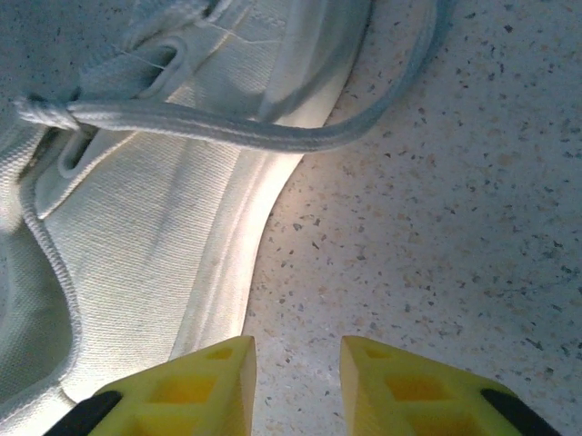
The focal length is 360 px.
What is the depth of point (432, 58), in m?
0.133
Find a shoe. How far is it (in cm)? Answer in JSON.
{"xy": [142, 183], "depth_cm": 11.3}
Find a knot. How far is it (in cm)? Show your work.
Position in the image: (35, 109)
Endpoints: (15, 105), (75, 118)
Apparent span = sqrt((75 - 15)**2 + (118 - 105)**2) = 61 px
Actual span ~ 1.8 cm
Depth = focal length * actual span / apparent span = 360 * 1.8 / 61 = 10.6 cm
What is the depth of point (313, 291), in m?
0.156
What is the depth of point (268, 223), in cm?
16.7
